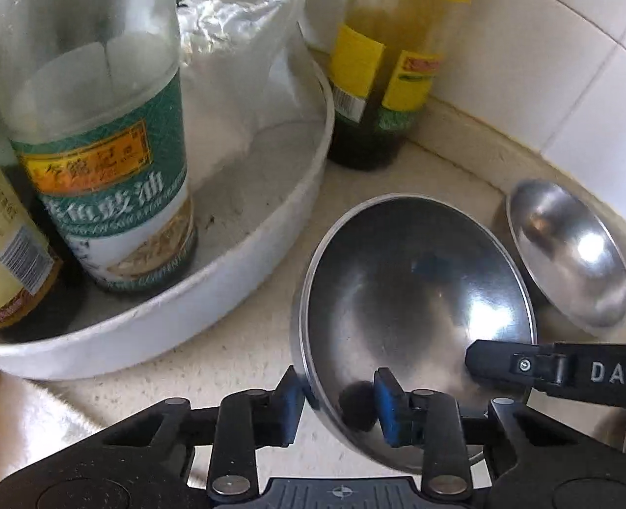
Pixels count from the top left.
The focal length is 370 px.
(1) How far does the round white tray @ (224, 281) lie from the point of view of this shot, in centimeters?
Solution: Its depth is about 14.5 cm.
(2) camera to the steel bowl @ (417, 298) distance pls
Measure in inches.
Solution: Maybe 6.5 in.
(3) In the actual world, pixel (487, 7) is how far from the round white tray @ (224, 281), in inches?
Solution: Roughly 9.8 in in a straight line.
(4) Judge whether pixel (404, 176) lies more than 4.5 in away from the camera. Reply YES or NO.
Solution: YES.
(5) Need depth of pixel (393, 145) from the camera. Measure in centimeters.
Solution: It's roughly 24.9 cm from the lens.
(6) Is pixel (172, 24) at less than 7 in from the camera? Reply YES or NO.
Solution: YES.
